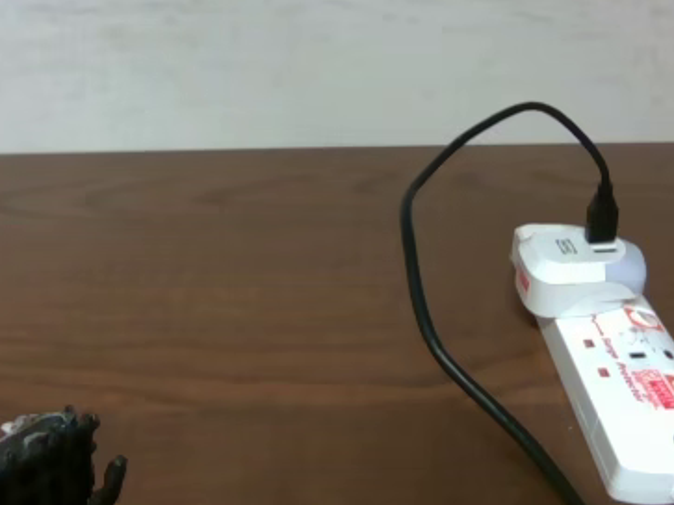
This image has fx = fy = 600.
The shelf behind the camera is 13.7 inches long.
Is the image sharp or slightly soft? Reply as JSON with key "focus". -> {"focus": "slightly soft"}
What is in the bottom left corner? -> A black gripper finger
What's the distance from my viewpoint to the white adapter at x=576, y=258? -> roughly 13.0 inches
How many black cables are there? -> There is one black cable.
Depth to the point at x=337, y=58, please. -> roughly 22.3 inches
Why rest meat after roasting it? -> Resting lets the juices settle back into the meat, so less runs out when it is cut.
The point at x=23, y=414 or the point at x=134, y=223, farther from camera? -> the point at x=134, y=223
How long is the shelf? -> The shelf is 13.7 inches long.
